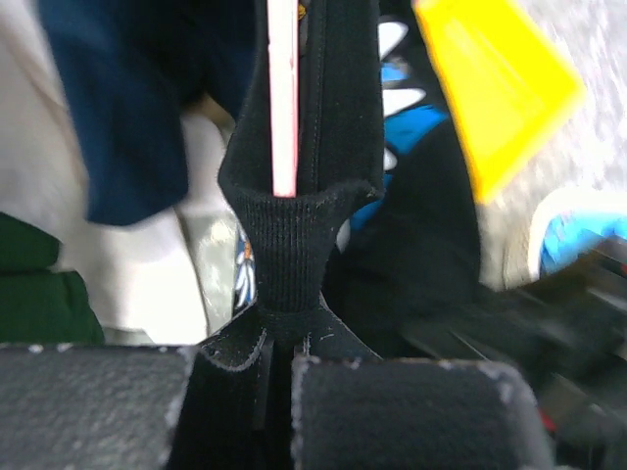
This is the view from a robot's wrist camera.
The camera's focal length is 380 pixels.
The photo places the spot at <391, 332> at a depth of 23.9cm.
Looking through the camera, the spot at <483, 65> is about 59.8cm away.
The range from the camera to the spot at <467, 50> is 59.6cm.
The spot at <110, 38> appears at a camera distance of 16.4cm.
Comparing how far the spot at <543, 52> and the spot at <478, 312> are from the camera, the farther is the spot at <543, 52>.
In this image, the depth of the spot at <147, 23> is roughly 35.9cm.
